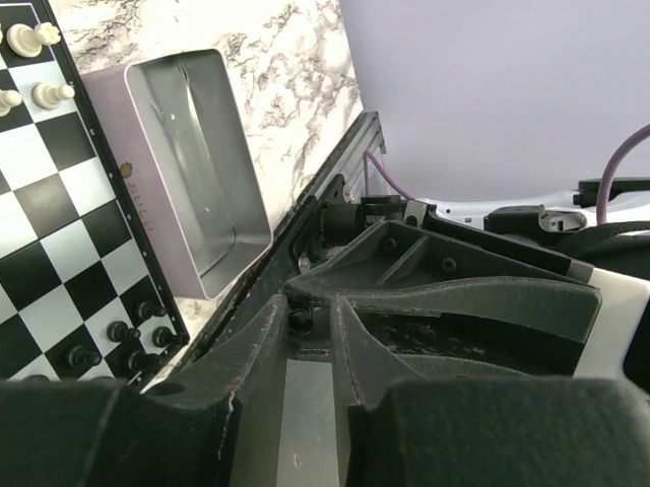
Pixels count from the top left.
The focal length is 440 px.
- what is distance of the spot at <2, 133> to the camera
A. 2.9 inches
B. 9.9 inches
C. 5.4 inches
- B. 9.9 inches
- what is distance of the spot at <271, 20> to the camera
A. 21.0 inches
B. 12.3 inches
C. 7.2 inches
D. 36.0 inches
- A. 21.0 inches
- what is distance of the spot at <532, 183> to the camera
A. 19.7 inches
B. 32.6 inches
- B. 32.6 inches
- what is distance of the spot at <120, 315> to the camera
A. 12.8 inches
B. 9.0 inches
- A. 12.8 inches
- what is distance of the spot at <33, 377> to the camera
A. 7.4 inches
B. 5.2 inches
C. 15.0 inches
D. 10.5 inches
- D. 10.5 inches
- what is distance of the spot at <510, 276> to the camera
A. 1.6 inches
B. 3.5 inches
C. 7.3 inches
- C. 7.3 inches
